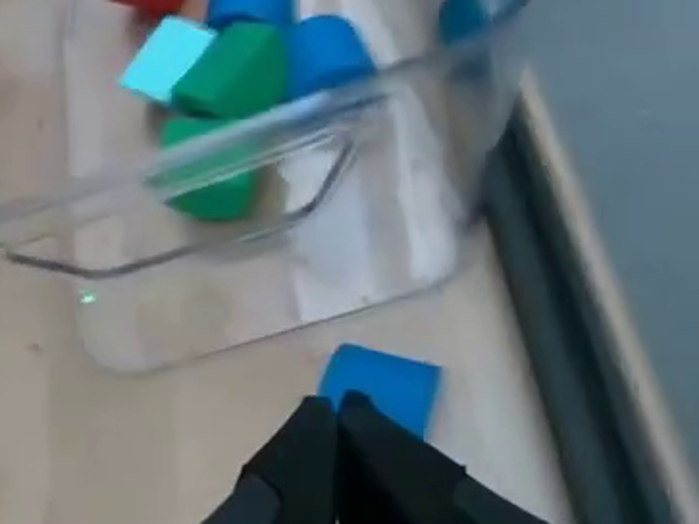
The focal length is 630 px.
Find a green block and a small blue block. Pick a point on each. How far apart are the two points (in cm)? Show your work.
Green block: pixel (233, 83), depth ≈ 22.2 cm
Small blue block: pixel (399, 380), depth ≈ 17.1 cm
Offset in the image plane ≈ 11.2 cm
Depth offset = 22.2 - 17.1 = 5.1 cm
Distance = √(offset in the image plane² + depth offset²) = √(11.2² + 5.1²) = 12.3 cm
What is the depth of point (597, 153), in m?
0.19
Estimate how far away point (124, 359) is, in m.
0.21
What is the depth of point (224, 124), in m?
0.22
